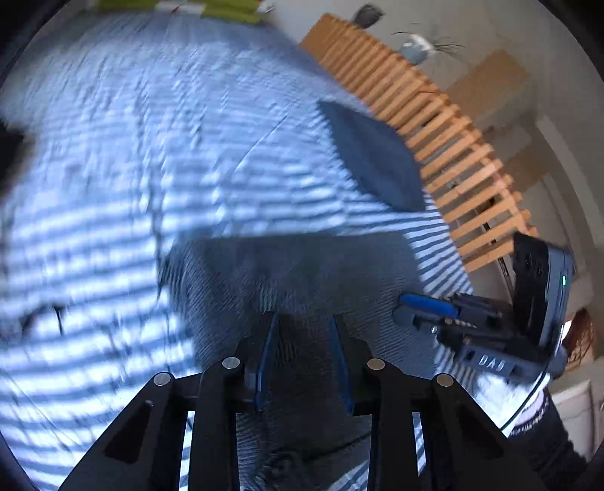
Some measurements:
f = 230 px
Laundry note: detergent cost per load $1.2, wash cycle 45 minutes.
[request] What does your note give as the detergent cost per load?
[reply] The detergent costs $1.2 per load.
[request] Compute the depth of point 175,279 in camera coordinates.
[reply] About 17.4 cm from the camera.
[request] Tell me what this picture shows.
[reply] A dark gripper is held over a dark grey cloth on a striped bed, with another gripper reaching in from the right.
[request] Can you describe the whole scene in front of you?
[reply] I'm looking over a bed with a blue-and-white striped cover, and a dark grey cloth lies near my gripper with another dark folded cloth further back. A second black gripper reaches in from the right, with blue showing on its fingers. Beyond it is a curved-looking row of wooden slats against a pale wall.
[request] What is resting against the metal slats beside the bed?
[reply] The slats are wooden, not metal.
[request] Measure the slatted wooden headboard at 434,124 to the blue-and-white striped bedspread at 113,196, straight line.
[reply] I'd say 81.7 cm.
